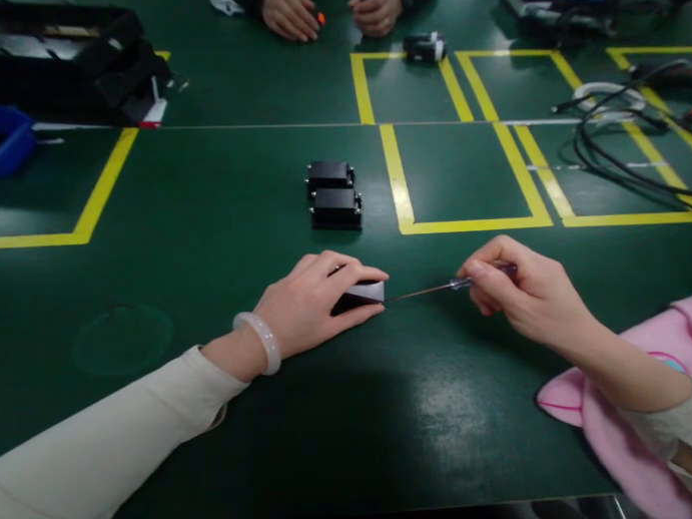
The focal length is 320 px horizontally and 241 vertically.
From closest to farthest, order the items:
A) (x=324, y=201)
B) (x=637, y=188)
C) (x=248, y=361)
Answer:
(x=248, y=361), (x=324, y=201), (x=637, y=188)

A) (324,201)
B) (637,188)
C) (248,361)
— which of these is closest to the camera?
(248,361)

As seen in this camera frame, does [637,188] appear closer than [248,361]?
No

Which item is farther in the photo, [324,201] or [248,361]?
[324,201]

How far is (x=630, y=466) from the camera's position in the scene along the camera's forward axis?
20.0 cm

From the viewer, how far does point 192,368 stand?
234 millimetres

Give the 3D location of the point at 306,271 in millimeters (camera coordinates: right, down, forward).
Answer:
(-33, 14, 276)

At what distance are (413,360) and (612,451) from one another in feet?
0.58

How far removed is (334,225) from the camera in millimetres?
381

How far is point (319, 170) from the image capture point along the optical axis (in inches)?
15.98

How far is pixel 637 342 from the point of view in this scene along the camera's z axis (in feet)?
0.86

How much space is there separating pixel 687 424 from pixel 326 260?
0.971 feet

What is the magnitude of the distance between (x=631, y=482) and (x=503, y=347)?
153 millimetres

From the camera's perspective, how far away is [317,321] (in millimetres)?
258

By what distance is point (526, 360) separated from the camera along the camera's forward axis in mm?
285

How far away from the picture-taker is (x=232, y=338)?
0.26 m

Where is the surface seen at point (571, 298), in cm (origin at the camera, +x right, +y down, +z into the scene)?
(15.2, 3.4, 19.9)

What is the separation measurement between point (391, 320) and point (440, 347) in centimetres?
5.9

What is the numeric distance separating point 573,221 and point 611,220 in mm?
47

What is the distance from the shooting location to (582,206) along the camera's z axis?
1.301 feet

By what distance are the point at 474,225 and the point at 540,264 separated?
0.616 feet

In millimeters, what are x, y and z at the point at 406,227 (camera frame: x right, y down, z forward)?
(73, -50, 382)
